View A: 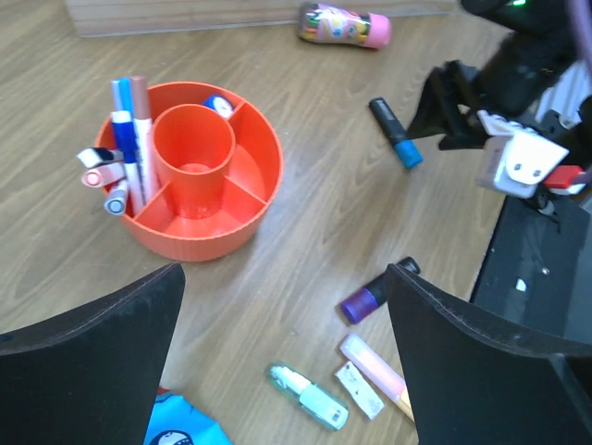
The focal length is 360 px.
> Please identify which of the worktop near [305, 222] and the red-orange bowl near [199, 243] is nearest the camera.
the red-orange bowl
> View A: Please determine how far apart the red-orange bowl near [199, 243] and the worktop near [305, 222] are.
152mm
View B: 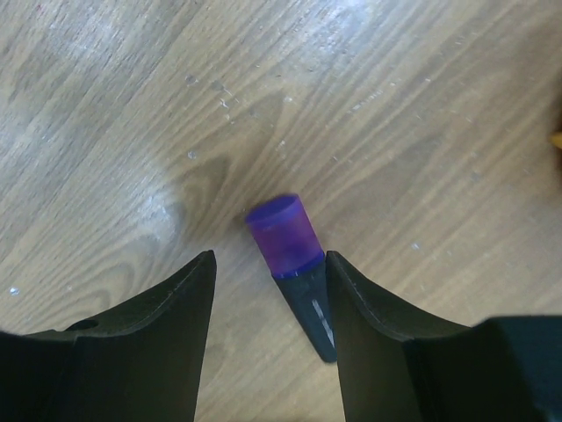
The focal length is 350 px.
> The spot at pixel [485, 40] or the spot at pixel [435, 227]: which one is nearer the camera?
the spot at pixel [485, 40]
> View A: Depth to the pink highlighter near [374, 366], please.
359mm
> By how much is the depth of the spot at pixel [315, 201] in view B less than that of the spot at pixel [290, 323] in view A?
202mm
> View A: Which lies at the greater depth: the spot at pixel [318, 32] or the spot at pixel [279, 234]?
the spot at pixel [318, 32]
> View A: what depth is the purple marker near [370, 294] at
381mm
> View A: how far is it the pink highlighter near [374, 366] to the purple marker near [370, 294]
71mm
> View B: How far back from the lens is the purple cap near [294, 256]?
156mm
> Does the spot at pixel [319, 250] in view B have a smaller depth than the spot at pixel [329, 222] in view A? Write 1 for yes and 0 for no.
1
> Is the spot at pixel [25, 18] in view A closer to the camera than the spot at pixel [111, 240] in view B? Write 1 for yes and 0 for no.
0
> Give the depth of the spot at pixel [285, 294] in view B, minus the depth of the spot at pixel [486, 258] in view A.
-288mm
